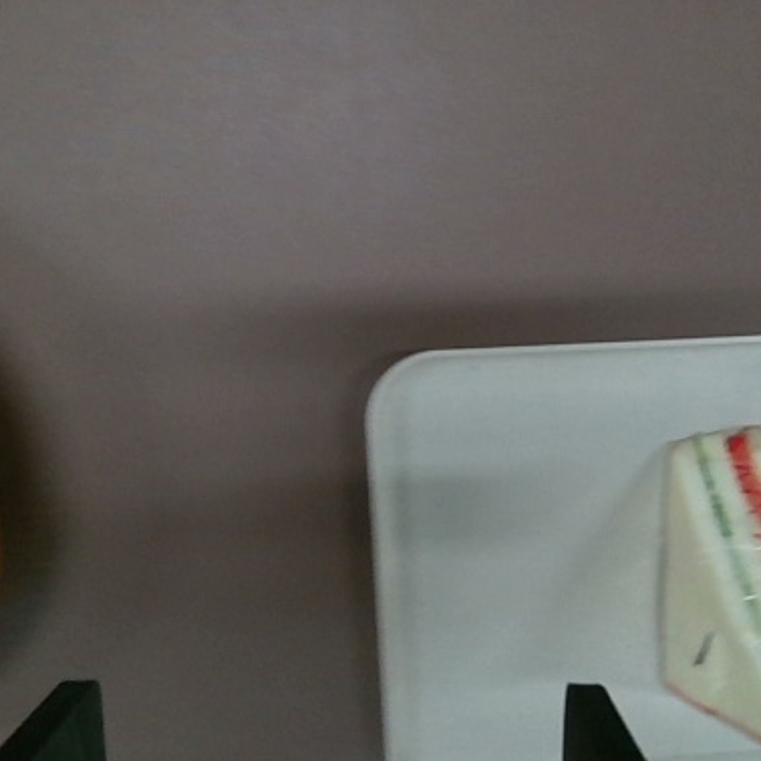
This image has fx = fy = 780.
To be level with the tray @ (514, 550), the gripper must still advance 23.8 centimetres.
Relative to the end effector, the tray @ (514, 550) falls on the right.
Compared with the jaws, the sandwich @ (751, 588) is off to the right.
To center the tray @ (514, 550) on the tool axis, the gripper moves 7.4 centimetres right and 4.4 centimetres down.
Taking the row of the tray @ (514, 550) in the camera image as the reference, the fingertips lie below it.
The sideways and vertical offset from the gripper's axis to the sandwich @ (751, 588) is 17.0 centimetres right and 4.3 centimetres down.
